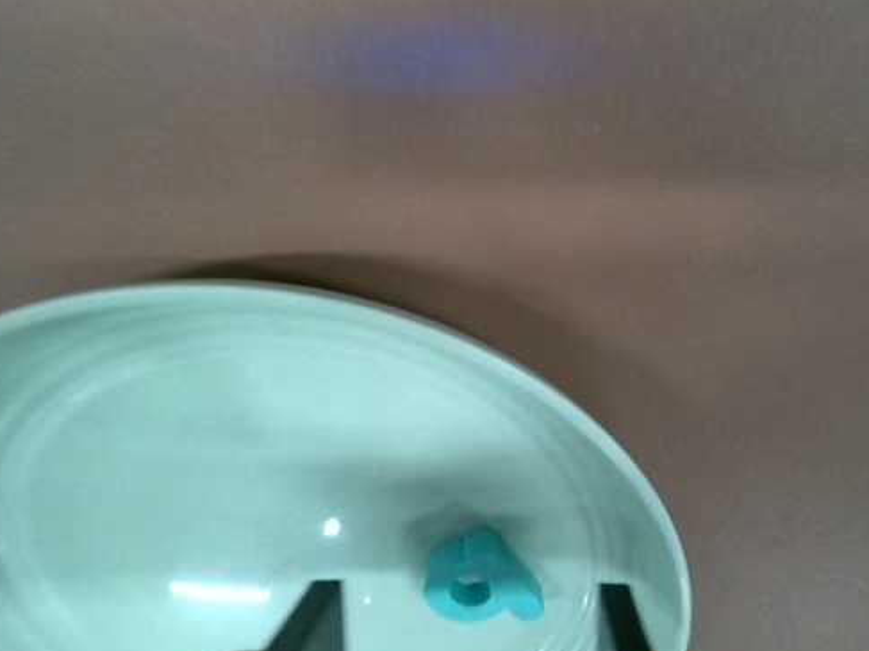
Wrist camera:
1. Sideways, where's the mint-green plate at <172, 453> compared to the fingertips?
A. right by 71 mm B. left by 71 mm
B.
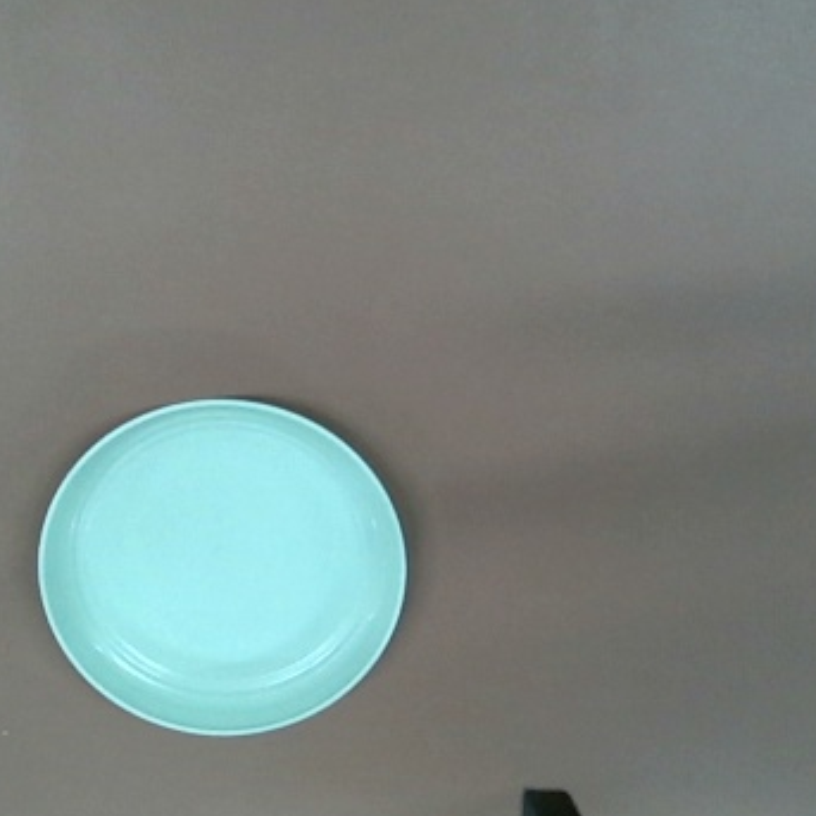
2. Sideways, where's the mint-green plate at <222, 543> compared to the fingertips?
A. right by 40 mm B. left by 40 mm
B.
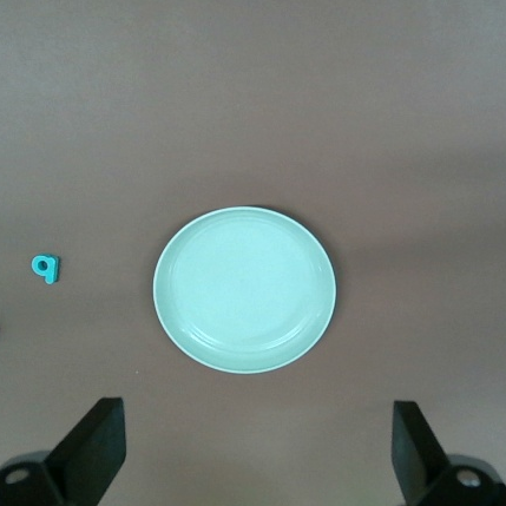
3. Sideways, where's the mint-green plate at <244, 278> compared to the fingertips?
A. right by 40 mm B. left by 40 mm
B.
